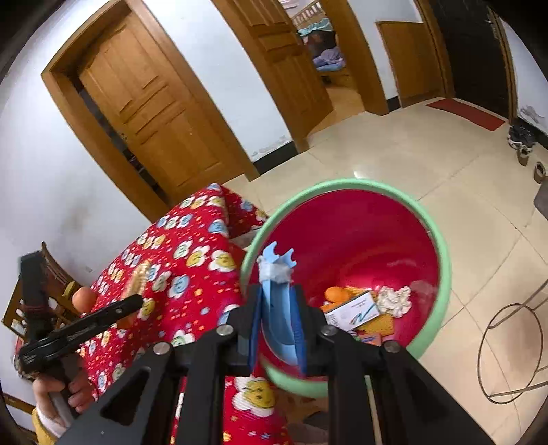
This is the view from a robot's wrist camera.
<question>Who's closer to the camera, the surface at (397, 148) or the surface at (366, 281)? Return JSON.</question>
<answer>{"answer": "surface at (366, 281)"}</answer>
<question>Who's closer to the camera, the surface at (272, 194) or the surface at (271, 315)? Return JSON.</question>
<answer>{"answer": "surface at (271, 315)"}</answer>
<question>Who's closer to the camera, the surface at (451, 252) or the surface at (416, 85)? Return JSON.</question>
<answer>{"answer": "surface at (451, 252)"}</answer>
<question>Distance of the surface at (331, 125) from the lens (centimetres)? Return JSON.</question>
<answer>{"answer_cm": 170.0}</answer>
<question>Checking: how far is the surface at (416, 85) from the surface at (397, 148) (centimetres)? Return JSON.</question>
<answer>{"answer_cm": 107.6}</answer>
